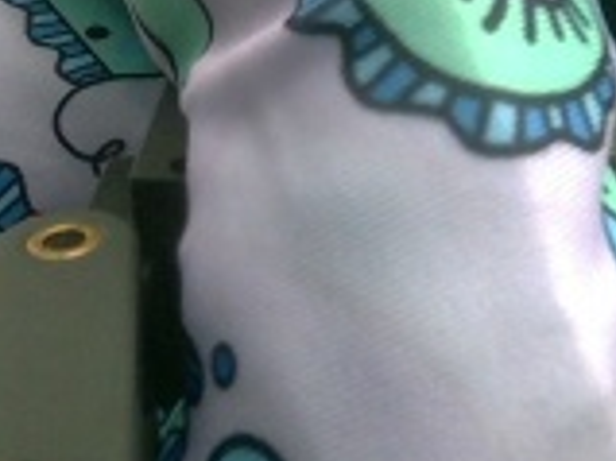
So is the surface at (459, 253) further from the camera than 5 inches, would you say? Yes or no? No.
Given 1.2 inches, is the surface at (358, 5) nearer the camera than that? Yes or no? No.
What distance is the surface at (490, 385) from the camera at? 2.5 inches.
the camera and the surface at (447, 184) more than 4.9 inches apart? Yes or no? No.
